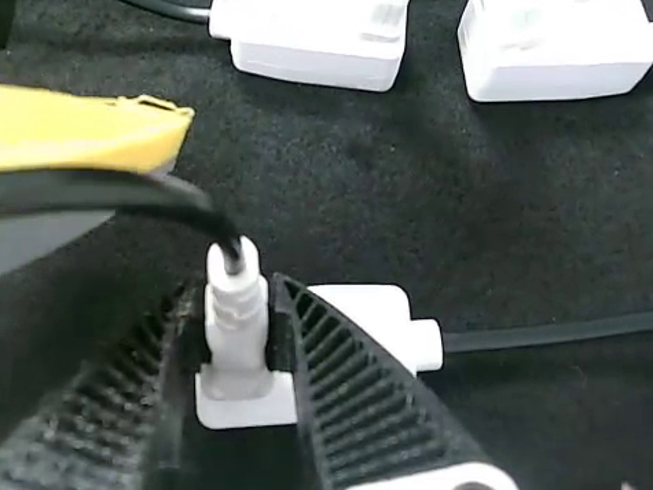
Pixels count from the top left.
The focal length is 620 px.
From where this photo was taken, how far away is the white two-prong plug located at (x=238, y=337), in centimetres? 11.7 centimetres
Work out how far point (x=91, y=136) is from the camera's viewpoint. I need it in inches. 3.5 inches
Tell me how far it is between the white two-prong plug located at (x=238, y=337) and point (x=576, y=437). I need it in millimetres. 91 millimetres
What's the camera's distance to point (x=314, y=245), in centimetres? 16.9 centimetres
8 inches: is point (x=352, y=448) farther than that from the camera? No
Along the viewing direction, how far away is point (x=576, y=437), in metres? 0.158 metres
